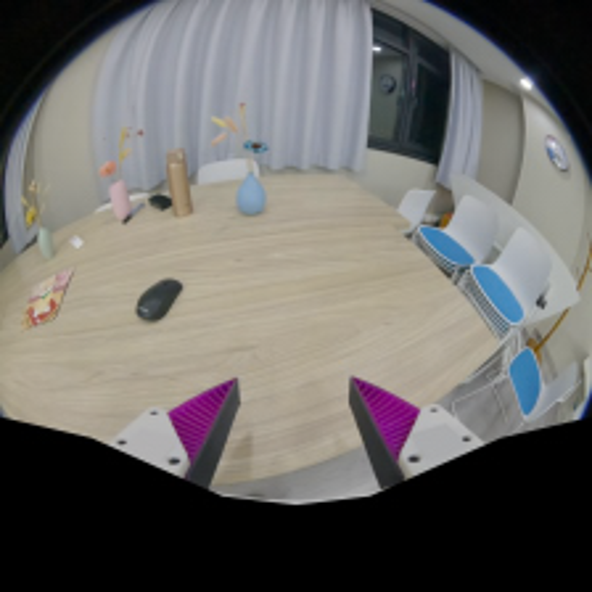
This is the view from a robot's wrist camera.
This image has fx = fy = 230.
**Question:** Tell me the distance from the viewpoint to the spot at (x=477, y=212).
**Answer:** 118.0 cm.

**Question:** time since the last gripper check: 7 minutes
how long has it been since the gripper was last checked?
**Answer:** it's been 7 minutes since the last gripper check.

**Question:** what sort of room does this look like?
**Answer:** it looks like an indoor meeting or dining room with curtains along the wall.

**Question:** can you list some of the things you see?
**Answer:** vases with flowers, a mouse, chairs, curtains, a wall clock

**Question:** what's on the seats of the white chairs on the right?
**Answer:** there are blue pads on the seats of those chairs.

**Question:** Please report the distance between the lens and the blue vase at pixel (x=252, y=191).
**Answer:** 58.2 cm.

